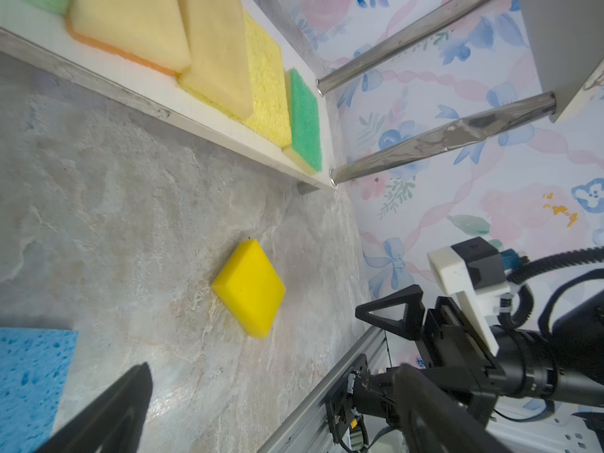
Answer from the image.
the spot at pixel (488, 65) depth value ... 68.7 cm
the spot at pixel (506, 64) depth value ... 67.1 cm
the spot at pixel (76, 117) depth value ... 18.0 cm
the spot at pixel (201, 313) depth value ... 24.7 cm
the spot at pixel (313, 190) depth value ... 51.6 cm
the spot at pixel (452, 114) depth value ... 71.8 cm
